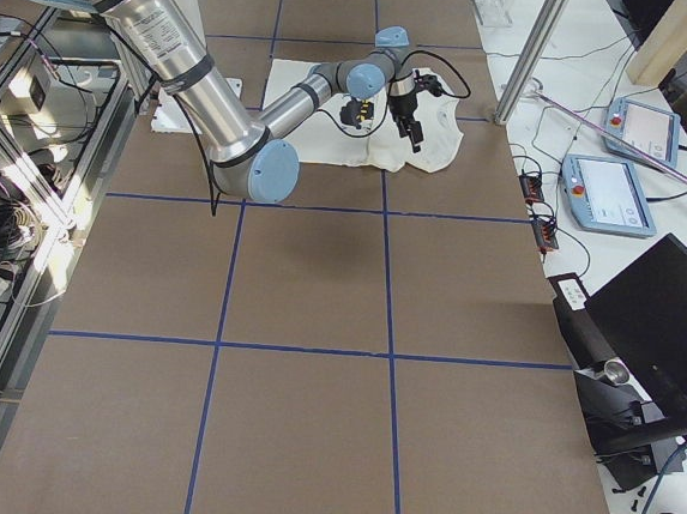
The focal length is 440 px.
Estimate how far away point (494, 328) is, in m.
1.041
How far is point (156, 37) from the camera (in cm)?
63.0
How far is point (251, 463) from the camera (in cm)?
88.2
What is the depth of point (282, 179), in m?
0.799
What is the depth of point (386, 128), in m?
1.414
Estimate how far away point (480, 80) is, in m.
1.570
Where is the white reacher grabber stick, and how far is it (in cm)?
(534, 86), 170.9 cm
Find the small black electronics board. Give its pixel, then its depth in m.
(531, 185), 1.373 m
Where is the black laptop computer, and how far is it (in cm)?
(640, 315), 87.0 cm
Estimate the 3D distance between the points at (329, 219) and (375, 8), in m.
1.103
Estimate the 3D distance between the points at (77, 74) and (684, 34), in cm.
301.1
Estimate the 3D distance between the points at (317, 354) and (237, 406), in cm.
20.4
